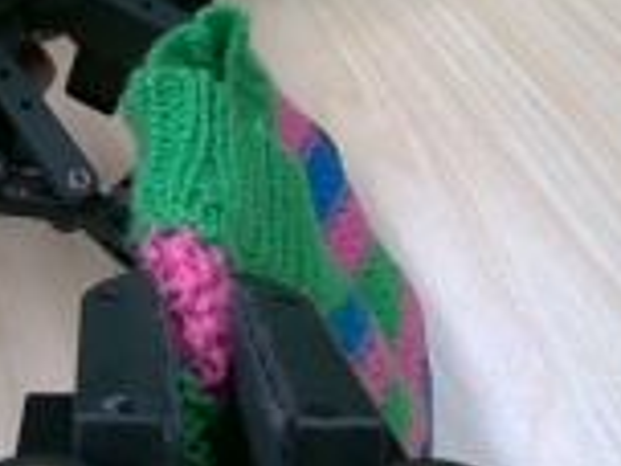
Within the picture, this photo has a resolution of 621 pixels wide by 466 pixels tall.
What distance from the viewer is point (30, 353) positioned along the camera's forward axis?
0.284 metres

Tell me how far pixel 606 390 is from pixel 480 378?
0.033m

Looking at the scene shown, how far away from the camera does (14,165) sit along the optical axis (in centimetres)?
21.3

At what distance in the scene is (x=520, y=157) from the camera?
32.9 cm

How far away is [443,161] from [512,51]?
61 millimetres

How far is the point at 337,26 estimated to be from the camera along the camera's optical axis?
37.6 centimetres

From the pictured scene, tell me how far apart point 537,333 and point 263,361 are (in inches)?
8.35

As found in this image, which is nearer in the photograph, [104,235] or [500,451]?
[104,235]

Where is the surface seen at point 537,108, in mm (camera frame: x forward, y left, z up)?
(343, -77, 44)

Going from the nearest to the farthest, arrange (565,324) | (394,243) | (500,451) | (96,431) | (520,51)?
1. (96,431)
2. (500,451)
3. (565,324)
4. (394,243)
5. (520,51)

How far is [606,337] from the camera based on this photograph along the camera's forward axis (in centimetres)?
28.5

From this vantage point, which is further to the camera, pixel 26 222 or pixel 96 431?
pixel 26 222

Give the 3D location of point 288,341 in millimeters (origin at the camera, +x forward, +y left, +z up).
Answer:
(89, 2, -11)

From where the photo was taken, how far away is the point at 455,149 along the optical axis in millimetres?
333

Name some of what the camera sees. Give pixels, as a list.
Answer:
- fabric (259, 173)

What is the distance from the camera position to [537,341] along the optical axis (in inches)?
11.22

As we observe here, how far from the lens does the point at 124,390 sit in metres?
0.076

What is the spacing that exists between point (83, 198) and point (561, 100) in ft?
0.658
